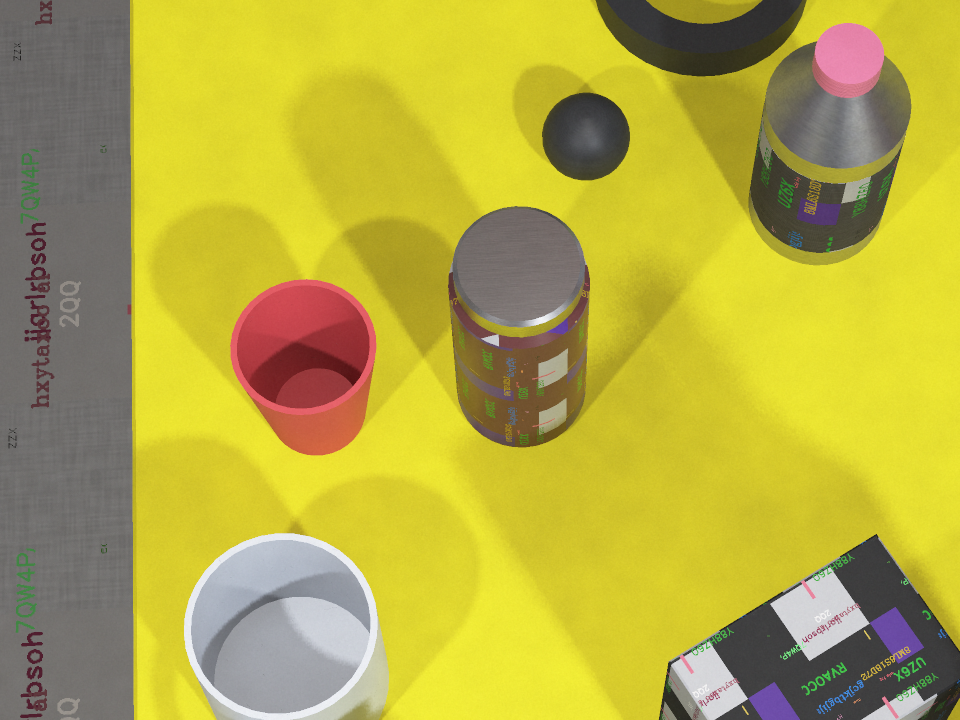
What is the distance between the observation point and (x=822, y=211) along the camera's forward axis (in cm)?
121.1

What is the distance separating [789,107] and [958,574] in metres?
0.231

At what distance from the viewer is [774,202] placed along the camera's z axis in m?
1.228

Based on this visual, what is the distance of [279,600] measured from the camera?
120.6cm

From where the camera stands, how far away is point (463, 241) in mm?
1112

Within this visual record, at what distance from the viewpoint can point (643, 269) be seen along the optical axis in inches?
49.94

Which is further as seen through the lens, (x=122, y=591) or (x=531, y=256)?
(x=122, y=591)

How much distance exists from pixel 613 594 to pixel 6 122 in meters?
0.930

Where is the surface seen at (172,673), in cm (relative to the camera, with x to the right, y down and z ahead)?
(-14.1, 14.4, 119.9)

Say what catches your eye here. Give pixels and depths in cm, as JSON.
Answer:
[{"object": "jar", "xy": [519, 325], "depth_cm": 109.9}, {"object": "bottle", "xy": [828, 147], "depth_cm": 116.3}]

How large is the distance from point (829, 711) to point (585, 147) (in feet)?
1.149

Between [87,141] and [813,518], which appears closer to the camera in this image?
[813,518]

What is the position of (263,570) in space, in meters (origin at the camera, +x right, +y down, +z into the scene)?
(-0.096, 0.094, 1.162)

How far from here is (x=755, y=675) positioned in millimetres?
1014

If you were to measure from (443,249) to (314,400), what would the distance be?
3.95 inches

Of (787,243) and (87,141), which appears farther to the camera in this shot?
(87,141)

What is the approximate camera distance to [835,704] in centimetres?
100.9

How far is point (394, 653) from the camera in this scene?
1.200m
